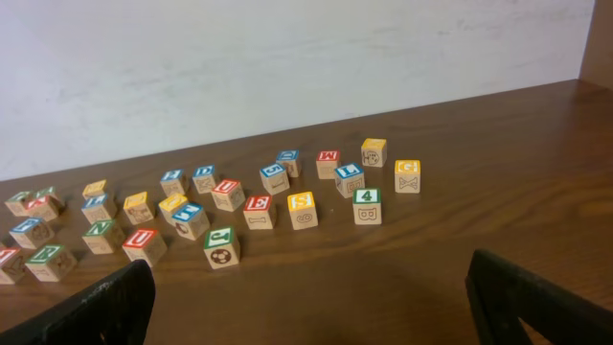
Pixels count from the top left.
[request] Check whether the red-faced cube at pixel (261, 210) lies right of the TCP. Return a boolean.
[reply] false
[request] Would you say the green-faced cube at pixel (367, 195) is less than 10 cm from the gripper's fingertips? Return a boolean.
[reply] false
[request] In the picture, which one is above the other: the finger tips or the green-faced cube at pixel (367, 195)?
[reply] the green-faced cube at pixel (367, 195)
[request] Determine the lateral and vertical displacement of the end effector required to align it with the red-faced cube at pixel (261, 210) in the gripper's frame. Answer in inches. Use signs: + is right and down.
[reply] -2.0, 4.7
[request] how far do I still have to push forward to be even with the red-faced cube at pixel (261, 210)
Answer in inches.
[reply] 9.4
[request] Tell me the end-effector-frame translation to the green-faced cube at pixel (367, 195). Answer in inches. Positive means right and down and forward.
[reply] 2.8, 3.9, 9.2
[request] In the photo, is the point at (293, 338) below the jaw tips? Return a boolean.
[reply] true
